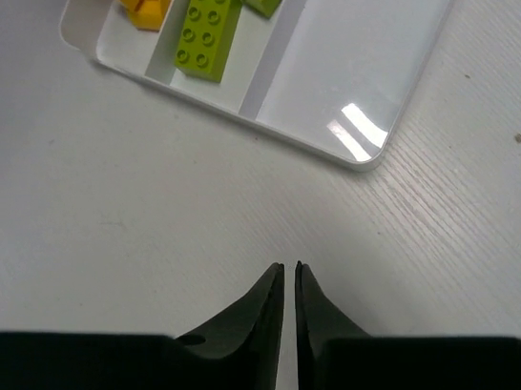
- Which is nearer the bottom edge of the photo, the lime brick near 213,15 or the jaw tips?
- The jaw tips are closer to the bottom edge than the lime brick near 213,15.
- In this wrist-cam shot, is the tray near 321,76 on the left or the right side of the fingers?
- Right, no doubt.
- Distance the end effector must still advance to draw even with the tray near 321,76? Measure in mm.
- Roughly 182 millimeters ahead of the tips.
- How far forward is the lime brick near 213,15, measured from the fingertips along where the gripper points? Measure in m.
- 0.214 meters in the pointing direction.
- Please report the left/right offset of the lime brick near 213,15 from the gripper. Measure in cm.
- Just about 6.3 centimeters left.
